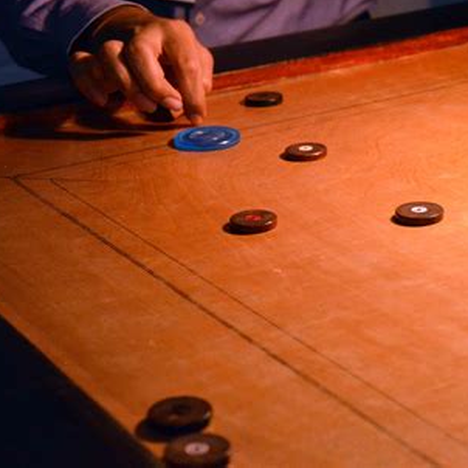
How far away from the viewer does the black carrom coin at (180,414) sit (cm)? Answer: 97.6 cm
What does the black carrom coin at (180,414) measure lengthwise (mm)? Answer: 32 mm
